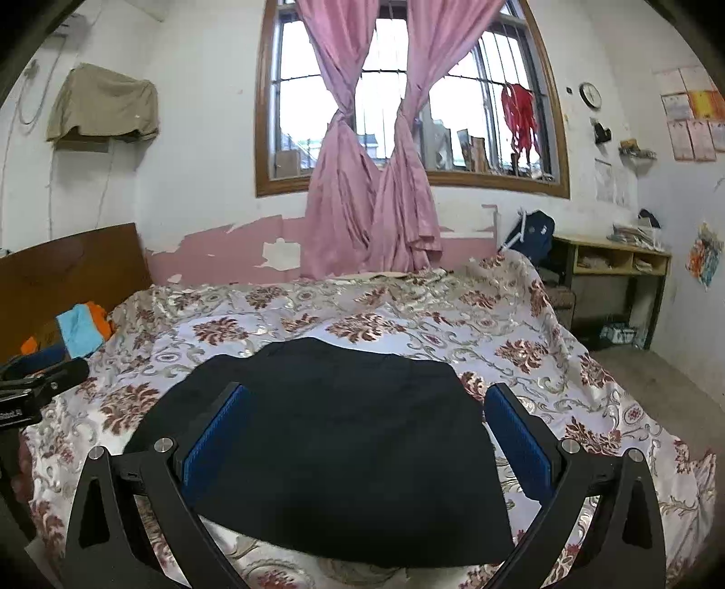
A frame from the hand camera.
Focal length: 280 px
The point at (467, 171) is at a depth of 1.27 metres.
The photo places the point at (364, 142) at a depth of 1.24 metres.
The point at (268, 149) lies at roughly 1.22 metres from the camera.
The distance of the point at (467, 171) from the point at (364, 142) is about 0.55 metres.
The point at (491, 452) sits 0.27 metres from the camera.
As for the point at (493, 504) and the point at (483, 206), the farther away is the point at (483, 206).
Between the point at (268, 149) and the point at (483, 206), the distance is 1.16 metres.
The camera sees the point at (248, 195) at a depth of 1.29 metres.
